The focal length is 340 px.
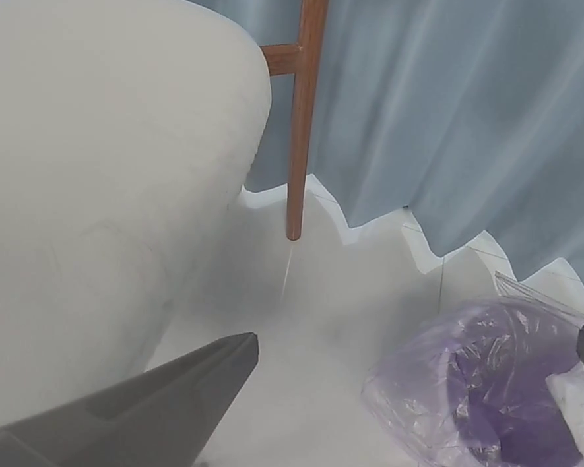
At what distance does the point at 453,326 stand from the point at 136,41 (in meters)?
0.388

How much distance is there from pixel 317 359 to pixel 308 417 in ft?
0.304

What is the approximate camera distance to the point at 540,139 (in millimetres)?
335

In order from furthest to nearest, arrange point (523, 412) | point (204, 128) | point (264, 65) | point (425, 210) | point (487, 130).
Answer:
point (425, 210)
point (487, 130)
point (523, 412)
point (264, 65)
point (204, 128)

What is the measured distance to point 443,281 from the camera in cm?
65.3

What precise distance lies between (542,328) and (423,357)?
0.162m

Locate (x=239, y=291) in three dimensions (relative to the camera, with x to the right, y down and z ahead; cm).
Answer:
(-9.2, 9.9, 61.5)

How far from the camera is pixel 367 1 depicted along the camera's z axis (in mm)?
349

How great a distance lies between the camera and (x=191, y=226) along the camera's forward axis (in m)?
0.166

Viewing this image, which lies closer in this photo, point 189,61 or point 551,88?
point 189,61

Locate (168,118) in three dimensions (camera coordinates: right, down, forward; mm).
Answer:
(-69, -58, 182)

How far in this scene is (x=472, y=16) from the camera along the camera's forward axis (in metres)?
0.305

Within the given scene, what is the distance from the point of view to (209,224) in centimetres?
17.7

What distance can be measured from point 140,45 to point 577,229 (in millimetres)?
613

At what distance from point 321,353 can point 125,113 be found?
48.1cm

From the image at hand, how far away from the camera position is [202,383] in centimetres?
8.7

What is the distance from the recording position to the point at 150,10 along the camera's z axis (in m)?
0.256

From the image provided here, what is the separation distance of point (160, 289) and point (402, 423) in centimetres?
24.0

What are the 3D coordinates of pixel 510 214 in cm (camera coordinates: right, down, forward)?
(39.9, -2.4, 54.8)

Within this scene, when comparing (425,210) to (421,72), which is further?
(425,210)

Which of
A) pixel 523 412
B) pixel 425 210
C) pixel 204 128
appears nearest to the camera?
pixel 204 128

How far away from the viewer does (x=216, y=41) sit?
23.7 centimetres
